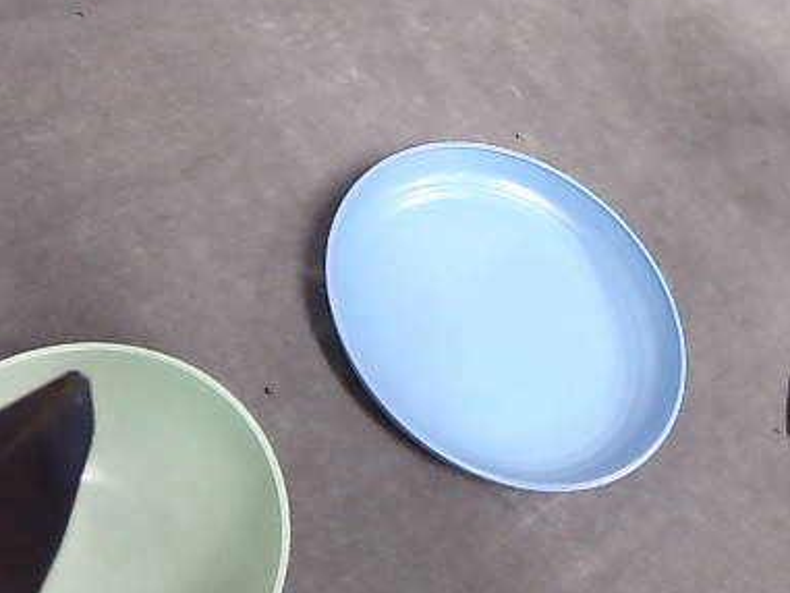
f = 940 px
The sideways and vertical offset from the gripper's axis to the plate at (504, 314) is 3.1 cm to the right and 17.6 cm down.
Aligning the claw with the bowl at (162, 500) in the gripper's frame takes 11.1 cm to the left and 18.0 cm down.
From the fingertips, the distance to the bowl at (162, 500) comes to 28.7 cm.
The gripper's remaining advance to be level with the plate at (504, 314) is 33.4 cm.
